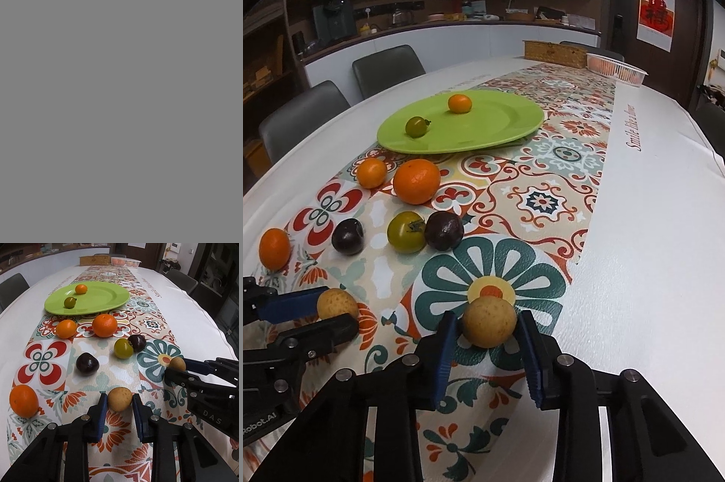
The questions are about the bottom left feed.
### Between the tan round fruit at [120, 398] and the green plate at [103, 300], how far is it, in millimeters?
241

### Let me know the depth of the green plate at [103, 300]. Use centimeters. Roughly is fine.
25

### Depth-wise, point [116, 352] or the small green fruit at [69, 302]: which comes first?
point [116, 352]

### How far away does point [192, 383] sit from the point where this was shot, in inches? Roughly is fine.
4

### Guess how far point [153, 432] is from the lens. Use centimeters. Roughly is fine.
6

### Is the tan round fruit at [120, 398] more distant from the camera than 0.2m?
no

